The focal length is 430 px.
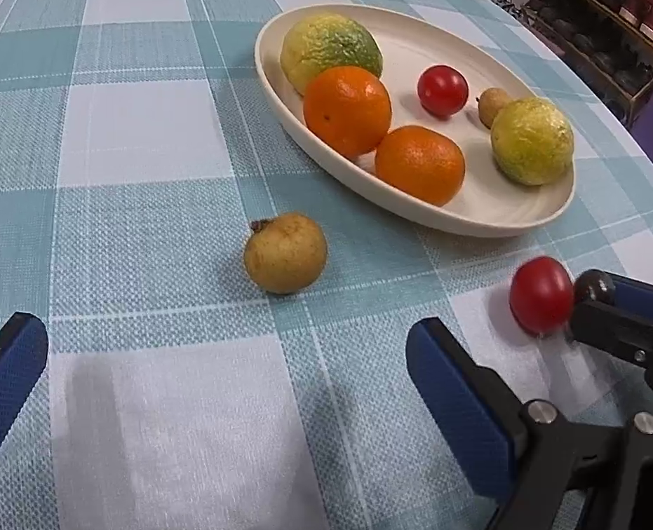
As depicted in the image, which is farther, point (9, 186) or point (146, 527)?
point (9, 186)

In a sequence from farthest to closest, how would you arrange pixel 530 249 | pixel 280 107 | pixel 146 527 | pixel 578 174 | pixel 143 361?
pixel 578 174 → pixel 530 249 → pixel 280 107 → pixel 143 361 → pixel 146 527

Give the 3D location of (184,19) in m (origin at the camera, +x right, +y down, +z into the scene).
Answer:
(-0.116, -0.211, 0.312)

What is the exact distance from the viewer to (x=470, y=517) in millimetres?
160

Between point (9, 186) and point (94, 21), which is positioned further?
point (94, 21)

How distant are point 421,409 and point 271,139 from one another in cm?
17.4

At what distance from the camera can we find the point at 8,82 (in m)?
0.216

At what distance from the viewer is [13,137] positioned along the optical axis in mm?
194

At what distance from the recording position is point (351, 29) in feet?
0.773

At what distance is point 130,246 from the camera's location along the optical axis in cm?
18.4

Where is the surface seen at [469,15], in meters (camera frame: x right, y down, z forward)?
(0.221, -0.331, 0.512)

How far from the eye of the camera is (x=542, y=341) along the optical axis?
22.5cm

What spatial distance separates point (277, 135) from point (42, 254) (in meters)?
0.154

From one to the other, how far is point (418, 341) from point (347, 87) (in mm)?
150

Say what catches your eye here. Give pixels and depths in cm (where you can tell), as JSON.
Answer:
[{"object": "green-yellow citrus", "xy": [330, 52], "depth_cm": 23.4}, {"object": "brown round fruit", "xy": [285, 253], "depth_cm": 17.2}, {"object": "red tomato", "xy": [442, 90], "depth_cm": 28.7}, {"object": "cream plate", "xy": [449, 225], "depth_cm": 21.3}, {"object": "small brown fruit", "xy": [492, 106]}]

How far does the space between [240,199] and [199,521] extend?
156mm

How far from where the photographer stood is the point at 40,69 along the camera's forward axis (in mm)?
232

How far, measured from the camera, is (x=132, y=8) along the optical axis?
30.7 cm
